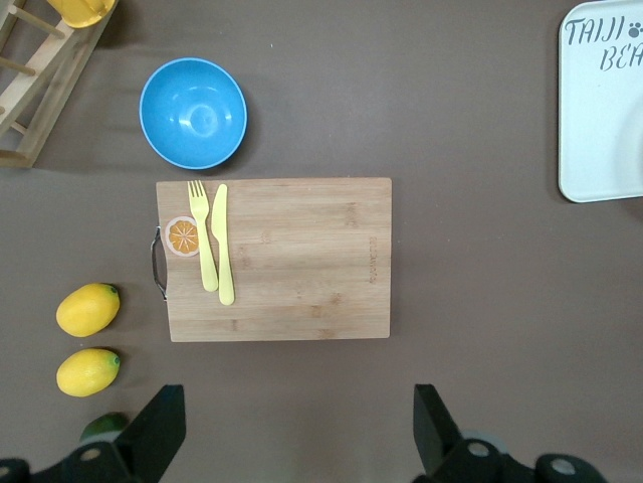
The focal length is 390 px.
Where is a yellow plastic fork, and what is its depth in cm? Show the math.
Location: (199, 206)
Edge pixels: (196, 181), (211, 291)
Span in the image = sqrt((211 - 196)^2 + (291 - 181)^2) = 111 px
True span ≈ 15.6 cm
Distance from the camera = focal length * true span / span in the image = 390 * 15.6 / 111 = 54.8 cm
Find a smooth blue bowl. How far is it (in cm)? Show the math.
Location: (193, 113)
Edge pixels: (193, 57), (193, 168)
Span in the image = 168 - 57 = 111 px
True span ≈ 13.4 cm
Distance from the camera = focal length * true span / span in the image = 390 * 13.4 / 111 = 47.1 cm
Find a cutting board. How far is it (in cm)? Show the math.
Location: (308, 238)
Edge pixels: (166, 261), (390, 258)
Span in the image = sqrt((390 - 166)^2 + (261 - 258)^2) = 224 px
True span ≈ 32.1 cm
Distance from the camera = focal length * true span / span in the image = 390 * 32.1 / 224 = 55.9 cm
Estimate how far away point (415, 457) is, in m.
0.634
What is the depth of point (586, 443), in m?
0.636
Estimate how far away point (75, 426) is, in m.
0.614
